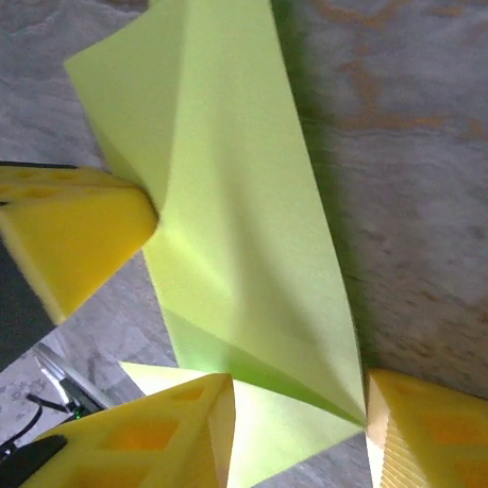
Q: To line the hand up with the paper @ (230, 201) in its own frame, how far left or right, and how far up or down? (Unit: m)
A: Left by 0.016m, up by 0.038m.
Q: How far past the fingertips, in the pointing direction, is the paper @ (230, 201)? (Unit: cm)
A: 2.0cm.
